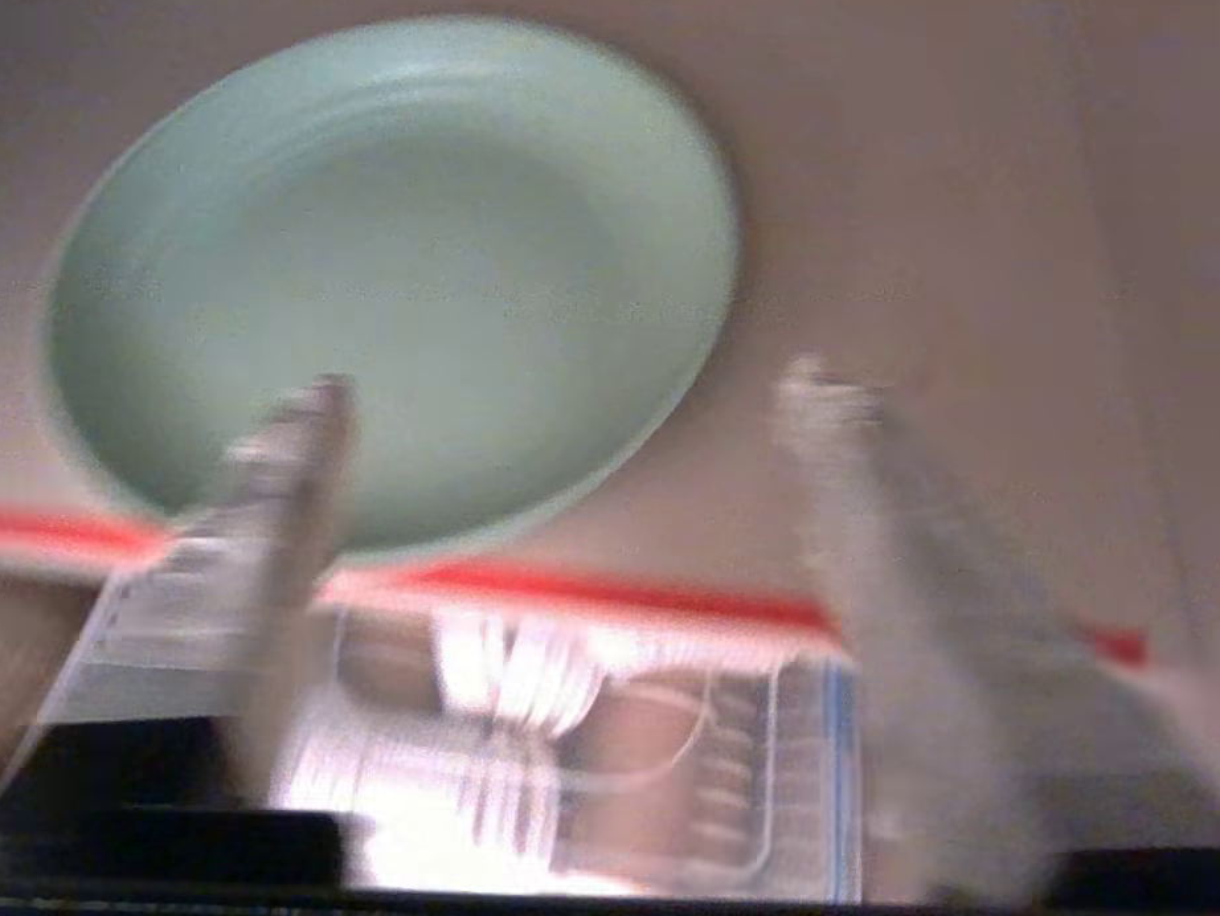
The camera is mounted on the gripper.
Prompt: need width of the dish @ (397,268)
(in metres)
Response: 0.211 m

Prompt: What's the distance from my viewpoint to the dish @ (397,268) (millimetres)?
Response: 285 mm

